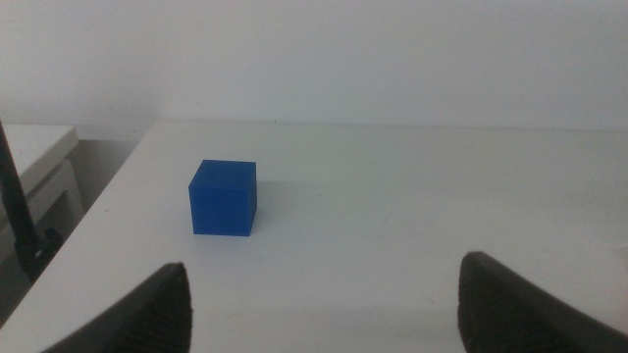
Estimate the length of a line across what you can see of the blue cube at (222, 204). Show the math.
True span ≈ 6.9 cm
Opposite edges: (221, 235), (224, 161)
Apparent span = √((224 - 221)² + (235 - 161)²) = 74 px
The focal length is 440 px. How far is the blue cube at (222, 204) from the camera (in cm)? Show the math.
Distance from the camera = focal length · true span / apparent span = 440 · 6.9 / 74 = 41.0 cm
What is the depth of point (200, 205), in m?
0.392
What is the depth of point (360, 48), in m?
0.600
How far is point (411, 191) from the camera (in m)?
0.491
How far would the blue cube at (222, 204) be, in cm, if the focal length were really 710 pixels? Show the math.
Distance from the camera = focal length · true span / apparent span = 710 · 6.9 / 74 = 66.2 cm
